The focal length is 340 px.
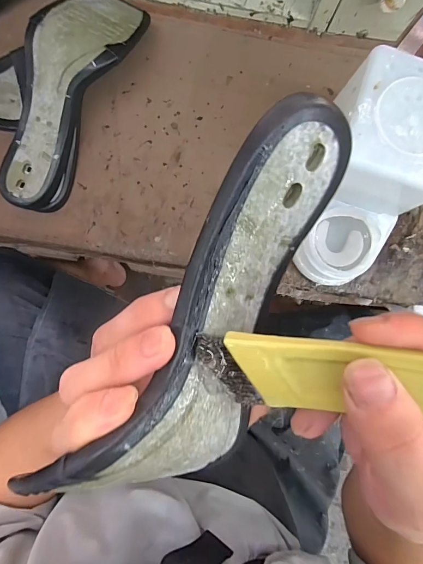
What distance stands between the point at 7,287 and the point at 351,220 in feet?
1.454

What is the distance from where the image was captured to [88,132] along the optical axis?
0.382 m

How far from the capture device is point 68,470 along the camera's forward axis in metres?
0.134

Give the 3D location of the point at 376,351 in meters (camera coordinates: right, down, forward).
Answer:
(0.061, 0.026, 0.127)

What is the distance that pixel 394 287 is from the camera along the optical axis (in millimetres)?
395

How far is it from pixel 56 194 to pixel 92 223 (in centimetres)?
4.7

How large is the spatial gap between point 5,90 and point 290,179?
1.258 feet

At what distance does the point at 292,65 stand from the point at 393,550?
0.486 meters

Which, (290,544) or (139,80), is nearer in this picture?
(290,544)

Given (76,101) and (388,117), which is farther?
(76,101)

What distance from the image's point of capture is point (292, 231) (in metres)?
0.159

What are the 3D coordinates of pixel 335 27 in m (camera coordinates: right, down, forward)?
(0.146, -0.300, 0.391)

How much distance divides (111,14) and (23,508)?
18.31 inches

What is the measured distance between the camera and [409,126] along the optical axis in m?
0.281

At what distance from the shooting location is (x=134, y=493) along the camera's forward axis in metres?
0.296

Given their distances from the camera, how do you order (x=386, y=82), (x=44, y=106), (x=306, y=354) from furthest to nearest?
1. (x=44, y=106)
2. (x=386, y=82)
3. (x=306, y=354)

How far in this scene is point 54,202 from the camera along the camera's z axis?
37.5 cm

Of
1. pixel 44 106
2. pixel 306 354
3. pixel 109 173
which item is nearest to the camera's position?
pixel 306 354

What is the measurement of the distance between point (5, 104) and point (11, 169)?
0.264 feet

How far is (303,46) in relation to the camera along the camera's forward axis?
40.0 centimetres

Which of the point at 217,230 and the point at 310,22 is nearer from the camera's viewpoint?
the point at 217,230

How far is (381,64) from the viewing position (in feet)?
0.919

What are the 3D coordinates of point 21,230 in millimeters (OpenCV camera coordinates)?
(-209, -57, 381)
